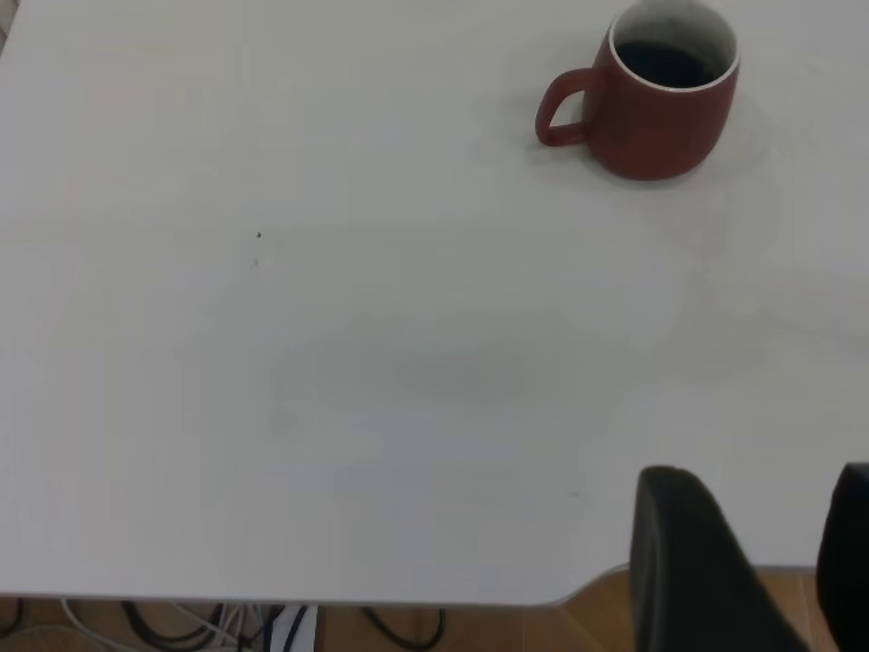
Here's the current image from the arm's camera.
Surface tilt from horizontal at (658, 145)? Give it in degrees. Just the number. 87
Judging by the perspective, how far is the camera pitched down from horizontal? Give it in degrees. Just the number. 64
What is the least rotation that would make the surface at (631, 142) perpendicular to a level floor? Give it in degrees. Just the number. 3
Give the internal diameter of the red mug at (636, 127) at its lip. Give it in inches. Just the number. 2.8
